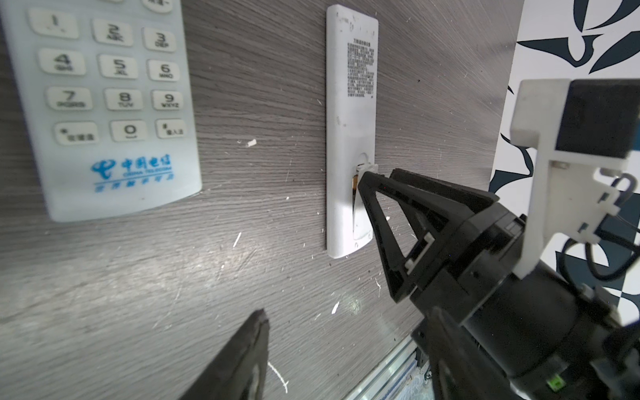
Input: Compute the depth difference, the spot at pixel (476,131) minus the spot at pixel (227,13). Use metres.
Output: Around 0.358 m deeper.
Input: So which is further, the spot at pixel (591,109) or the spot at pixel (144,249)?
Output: The spot at pixel (144,249) is more distant.
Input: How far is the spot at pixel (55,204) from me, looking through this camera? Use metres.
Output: 0.101 m or so.
